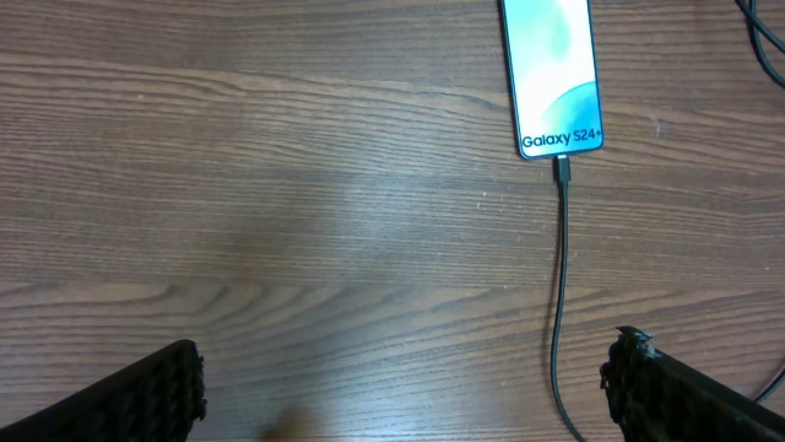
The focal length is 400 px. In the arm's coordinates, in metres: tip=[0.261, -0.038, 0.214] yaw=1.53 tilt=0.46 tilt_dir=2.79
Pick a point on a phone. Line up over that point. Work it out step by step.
Phone: at (555, 86)
Spot straight below the gripper: (348, 257)
Gap right in the picture ≈ 0.166 m
Gap up in the picture ≈ 0.142 m
Picture right, in the arm's axes = (cos(yaw), sin(yaw)) = (cos(1.53), sin(1.53)) = (0.041, 0.999)
Picture up, in the arm's axes = (-sin(yaw), cos(yaw)) = (-0.999, 0.041)
Move = gap right × picture right + gap up × picture up = 0.166 × (0.041, 0.999) + 0.142 × (-0.999, 0.041) = (-0.135, 0.172) m
New position = tip + move = (0.261, -0.038) + (-0.135, 0.172) = (0.126, 0.134) m
Length of the move = √((-0.135)² + 0.172²) = 0.219 m
Already lined up (within 0.02 m)? 0.219 ≥ 0.02, so no
